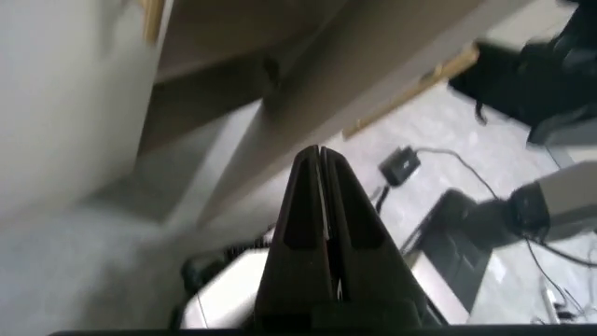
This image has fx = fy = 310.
Operator: At what distance from the camera does the surface at (103, 216) appear (centimetres)?
Robot: I'd say 64.4 cm.
Operator: At what distance from the camera does the surface at (26, 35) appear (centimetres)?
Robot: I'd say 20.0 cm.
Operator: At what distance from the camera does the surface at (224, 154) appear (centimetres)?
Robot: I'd say 82.9 cm.
